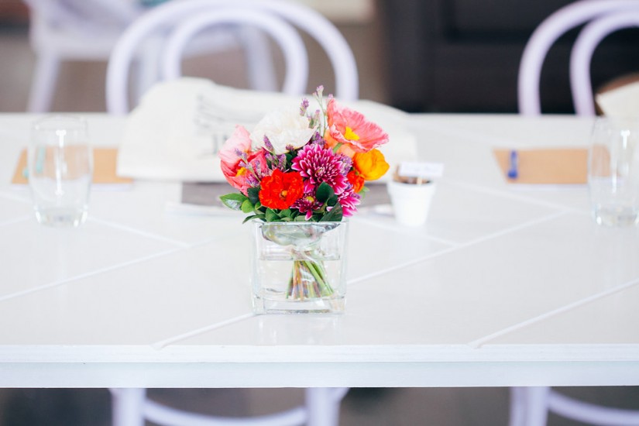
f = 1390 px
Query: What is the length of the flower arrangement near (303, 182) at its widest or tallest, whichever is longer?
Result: 0.22 metres
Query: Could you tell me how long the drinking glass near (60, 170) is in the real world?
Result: 0.14 metres
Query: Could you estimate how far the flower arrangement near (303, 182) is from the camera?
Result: 1.42 metres
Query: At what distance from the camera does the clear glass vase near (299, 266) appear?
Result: 1.47 metres
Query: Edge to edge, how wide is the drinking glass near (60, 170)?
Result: 0.08 metres
